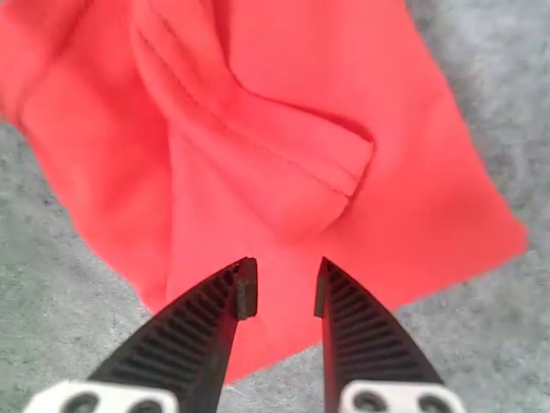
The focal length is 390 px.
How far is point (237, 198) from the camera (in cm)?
16.8
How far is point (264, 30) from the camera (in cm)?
13.7
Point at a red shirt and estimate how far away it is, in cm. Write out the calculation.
Position in the image: (283, 163)
Edge pixels: (74, 227), (422, 41)
Size in the image = √((422 − 74)² + (227 − 41)²) = 395 px
Physical size ≈ 16.4 cm
Depth = focal length × physical size ÷ size in the image = 390 × 16.4 ÷ 395 = 16.2 cm
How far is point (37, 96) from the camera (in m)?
0.147
